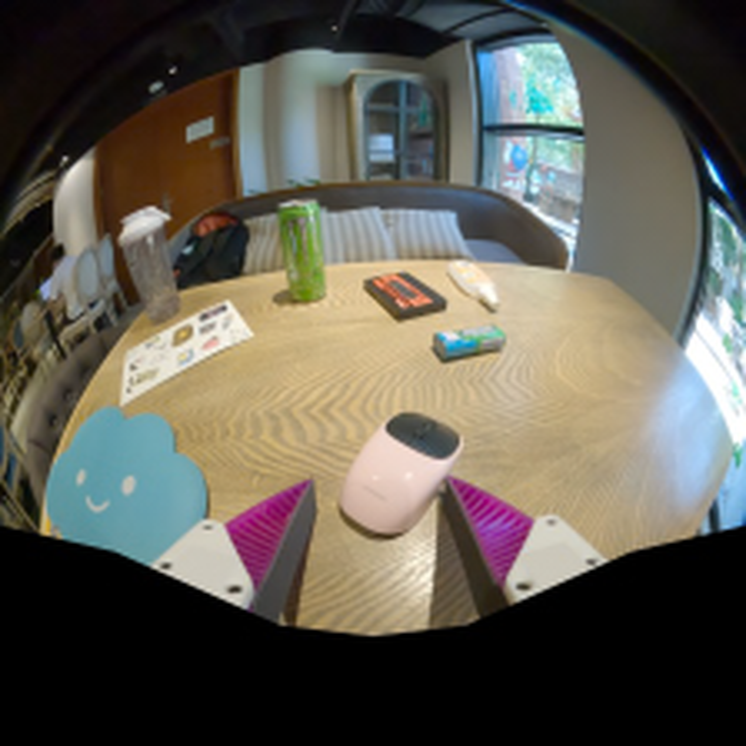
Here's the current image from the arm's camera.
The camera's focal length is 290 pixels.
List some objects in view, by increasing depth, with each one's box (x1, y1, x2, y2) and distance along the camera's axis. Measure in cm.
pink computer mouse: [340, 413, 463, 533]; 16.4 cm
green drink can: [280, 200, 326, 303]; 35.1 cm
clear plastic bottle: [120, 206, 180, 323]; 37.1 cm
white sticker sheet: [120, 300, 253, 406]; 38.2 cm
black backpack: [173, 213, 250, 290]; 108.3 cm
striped cushion: [243, 206, 396, 273]; 109.9 cm
striped cushion: [383, 210, 473, 260]; 112.0 cm
gray sofa: [170, 180, 569, 270]; 127.4 cm

